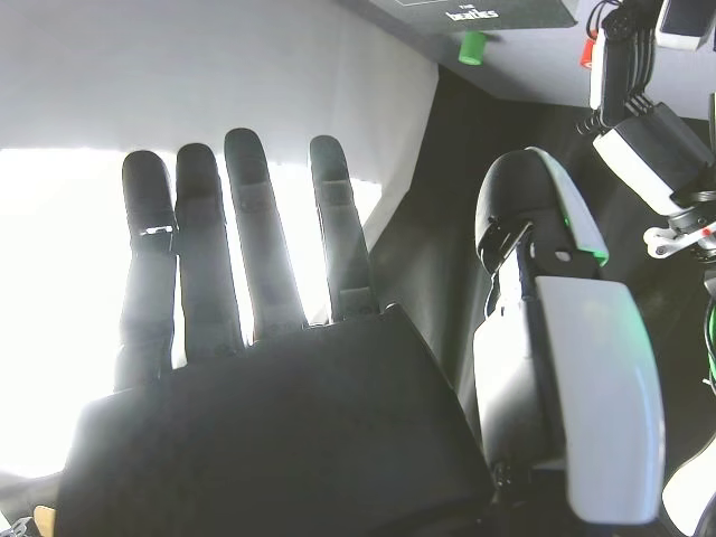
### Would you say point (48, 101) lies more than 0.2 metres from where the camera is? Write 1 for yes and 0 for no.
1

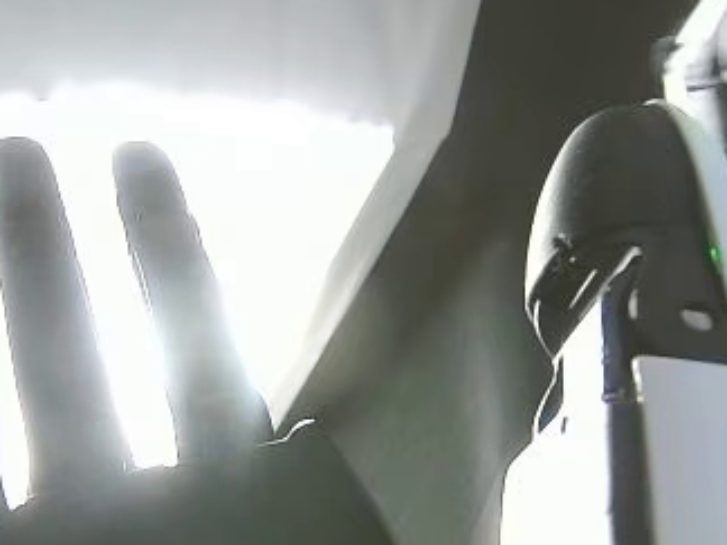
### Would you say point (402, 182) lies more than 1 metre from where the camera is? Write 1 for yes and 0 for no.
0

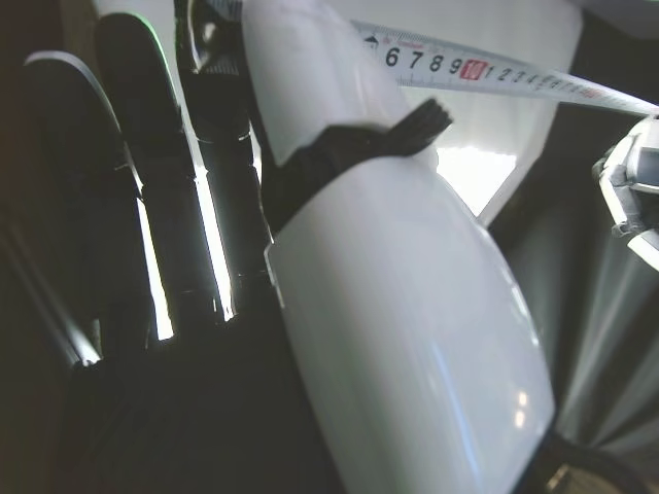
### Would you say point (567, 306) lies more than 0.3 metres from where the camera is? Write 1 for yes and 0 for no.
1

